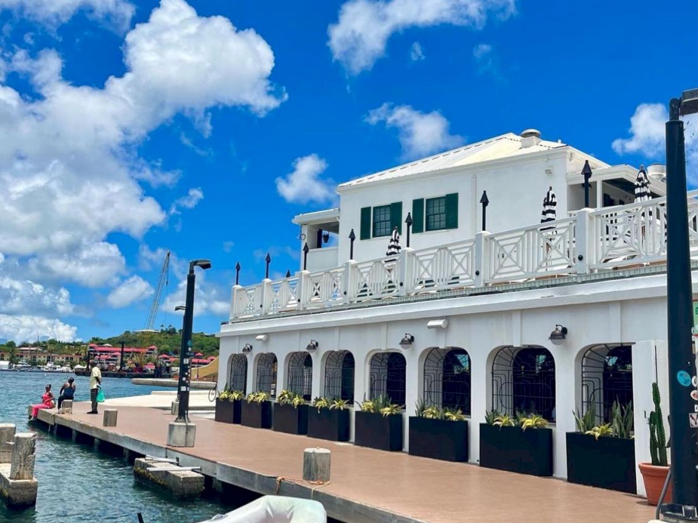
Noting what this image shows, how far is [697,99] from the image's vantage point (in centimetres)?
718

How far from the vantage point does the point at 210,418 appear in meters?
25.8

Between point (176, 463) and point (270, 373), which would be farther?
point (270, 373)

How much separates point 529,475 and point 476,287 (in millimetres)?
3734

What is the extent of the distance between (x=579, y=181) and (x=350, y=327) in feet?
23.1

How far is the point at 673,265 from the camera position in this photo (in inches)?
281

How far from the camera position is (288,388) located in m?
21.2

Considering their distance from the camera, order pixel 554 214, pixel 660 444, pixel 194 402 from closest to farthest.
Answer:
pixel 660 444
pixel 554 214
pixel 194 402

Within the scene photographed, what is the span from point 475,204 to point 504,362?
760cm

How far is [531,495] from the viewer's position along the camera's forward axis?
35.1 ft

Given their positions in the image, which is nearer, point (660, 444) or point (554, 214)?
point (660, 444)

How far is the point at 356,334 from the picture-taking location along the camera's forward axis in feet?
58.7

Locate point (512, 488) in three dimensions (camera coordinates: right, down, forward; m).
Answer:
(2.47, 3.43, 11.26)

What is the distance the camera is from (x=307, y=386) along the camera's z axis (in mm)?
21139

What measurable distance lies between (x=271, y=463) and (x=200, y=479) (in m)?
1.32

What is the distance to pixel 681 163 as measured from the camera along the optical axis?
7376mm

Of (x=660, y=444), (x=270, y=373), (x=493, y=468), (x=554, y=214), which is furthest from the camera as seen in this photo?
(x=270, y=373)

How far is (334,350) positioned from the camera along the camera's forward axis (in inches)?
739

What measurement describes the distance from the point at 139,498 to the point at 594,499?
828 cm

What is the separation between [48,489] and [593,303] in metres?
11.2

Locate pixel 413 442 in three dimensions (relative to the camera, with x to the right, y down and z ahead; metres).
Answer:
(1.34, 3.76, 15.48)

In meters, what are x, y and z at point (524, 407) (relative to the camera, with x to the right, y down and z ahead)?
(3.31, 2.76, 14.09)

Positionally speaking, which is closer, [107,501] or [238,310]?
[107,501]
